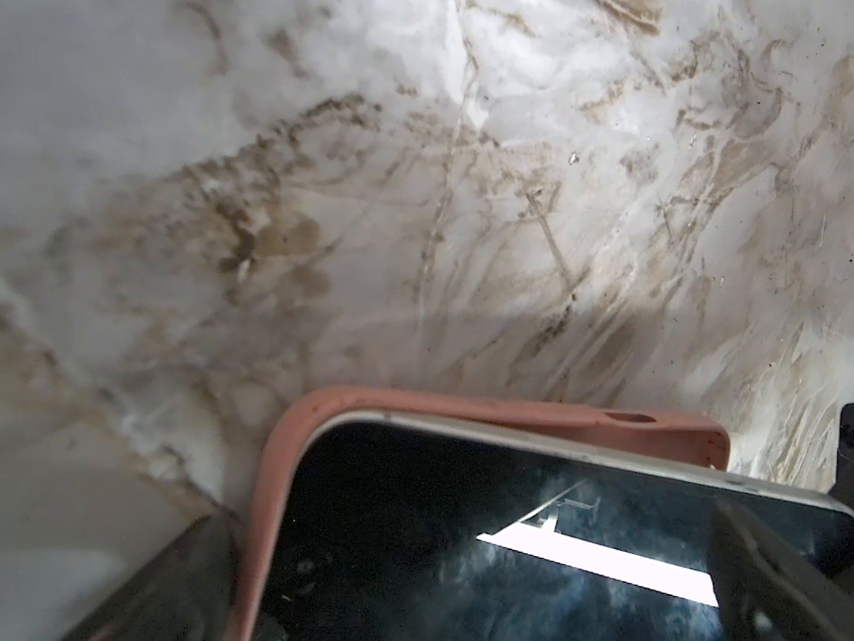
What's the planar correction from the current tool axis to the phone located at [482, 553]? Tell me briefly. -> Slide 0.4 centimeters to the right and 1.2 centimeters down.
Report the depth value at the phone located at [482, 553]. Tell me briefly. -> Roughly 10.6 centimeters from the viewpoint.
